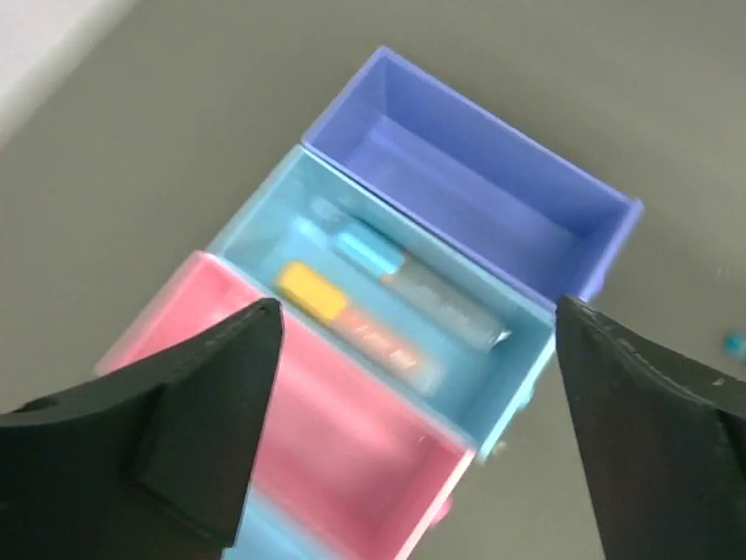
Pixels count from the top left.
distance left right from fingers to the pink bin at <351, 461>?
3.7cm left
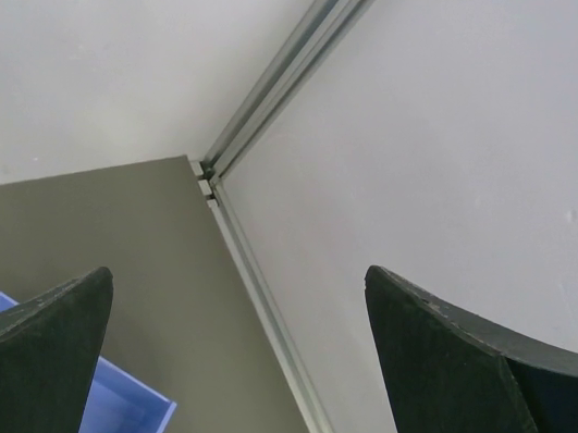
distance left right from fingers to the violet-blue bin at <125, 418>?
10.9cm left
